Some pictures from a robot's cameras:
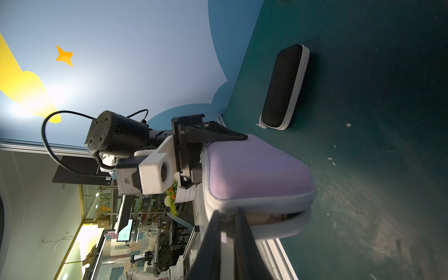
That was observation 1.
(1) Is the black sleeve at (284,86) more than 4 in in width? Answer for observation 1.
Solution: No.
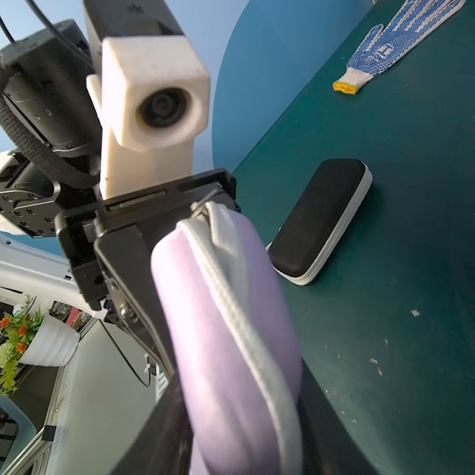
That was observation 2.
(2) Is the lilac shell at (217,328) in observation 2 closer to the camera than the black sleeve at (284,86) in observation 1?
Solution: Yes.
